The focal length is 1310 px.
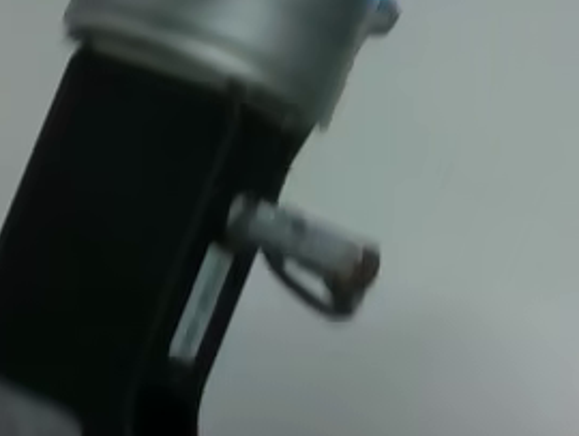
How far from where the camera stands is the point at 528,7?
0.64 m

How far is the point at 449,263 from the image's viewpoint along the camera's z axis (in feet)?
1.86

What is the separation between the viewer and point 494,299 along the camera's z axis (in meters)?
0.56

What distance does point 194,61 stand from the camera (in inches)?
10.47

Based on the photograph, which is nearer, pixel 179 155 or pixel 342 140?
pixel 179 155

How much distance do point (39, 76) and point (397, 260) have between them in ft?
0.66

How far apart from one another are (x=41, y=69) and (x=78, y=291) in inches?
15.21

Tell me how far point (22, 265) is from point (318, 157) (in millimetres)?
335

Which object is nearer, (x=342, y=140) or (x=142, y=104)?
(x=142, y=104)

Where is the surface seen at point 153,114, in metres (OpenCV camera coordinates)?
(-0.028, -0.021, 0.269)

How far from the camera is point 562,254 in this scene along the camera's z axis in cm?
56.4

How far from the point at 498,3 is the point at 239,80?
0.40 meters

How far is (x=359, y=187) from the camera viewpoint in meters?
0.59

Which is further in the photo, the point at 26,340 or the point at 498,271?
the point at 498,271

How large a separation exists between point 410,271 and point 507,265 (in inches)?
1.55

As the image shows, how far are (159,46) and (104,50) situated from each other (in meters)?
0.01

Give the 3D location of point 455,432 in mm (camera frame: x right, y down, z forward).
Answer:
(63, 82, 526)

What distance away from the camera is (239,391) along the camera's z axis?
1.769ft

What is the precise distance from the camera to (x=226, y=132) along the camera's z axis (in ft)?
0.87

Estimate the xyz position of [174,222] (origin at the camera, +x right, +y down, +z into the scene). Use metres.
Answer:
(-0.023, 0.001, 0.265)

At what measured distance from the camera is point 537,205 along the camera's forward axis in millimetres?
578
